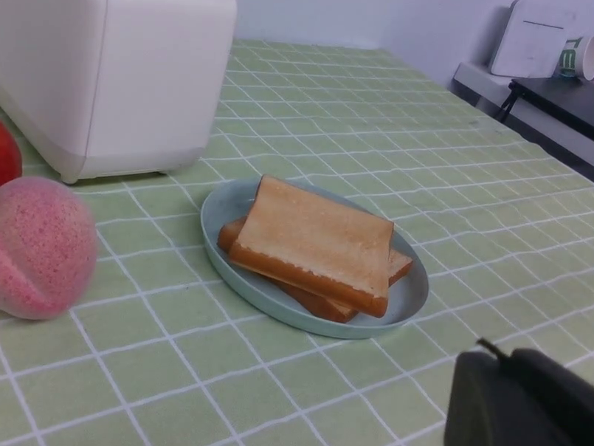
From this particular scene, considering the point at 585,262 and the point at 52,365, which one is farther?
the point at 585,262

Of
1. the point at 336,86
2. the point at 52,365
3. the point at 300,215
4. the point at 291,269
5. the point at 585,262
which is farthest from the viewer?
the point at 336,86

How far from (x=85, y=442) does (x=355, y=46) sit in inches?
35.40

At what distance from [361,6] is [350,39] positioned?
5.4 centimetres

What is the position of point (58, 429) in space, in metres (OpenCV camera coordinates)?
(-0.118, 0.103, 0.322)

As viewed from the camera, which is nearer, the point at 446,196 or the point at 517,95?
the point at 446,196

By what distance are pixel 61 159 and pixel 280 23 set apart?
1.916ft

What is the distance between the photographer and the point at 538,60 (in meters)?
1.339

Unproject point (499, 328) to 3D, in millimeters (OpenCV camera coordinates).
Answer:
(162, 85, 553)

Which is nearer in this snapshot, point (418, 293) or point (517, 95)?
point (418, 293)

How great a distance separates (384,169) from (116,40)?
1.259 feet

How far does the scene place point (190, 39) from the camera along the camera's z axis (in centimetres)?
47.7

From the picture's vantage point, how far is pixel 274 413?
38.4 cm

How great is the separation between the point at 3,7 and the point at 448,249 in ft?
1.434

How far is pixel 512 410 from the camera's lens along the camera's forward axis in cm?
9.8

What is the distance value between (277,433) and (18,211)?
7.32 inches

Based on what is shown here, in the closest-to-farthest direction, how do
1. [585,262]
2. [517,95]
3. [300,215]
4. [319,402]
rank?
[319,402], [300,215], [585,262], [517,95]

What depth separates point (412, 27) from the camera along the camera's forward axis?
3.774 ft

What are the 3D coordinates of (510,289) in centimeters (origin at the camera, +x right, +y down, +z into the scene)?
(19.0, 5.9, 61.8)

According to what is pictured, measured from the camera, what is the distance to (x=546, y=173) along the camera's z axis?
0.914 meters

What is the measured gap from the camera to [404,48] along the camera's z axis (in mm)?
1173

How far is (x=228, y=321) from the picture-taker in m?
0.437

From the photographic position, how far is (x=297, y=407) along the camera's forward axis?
1.295ft
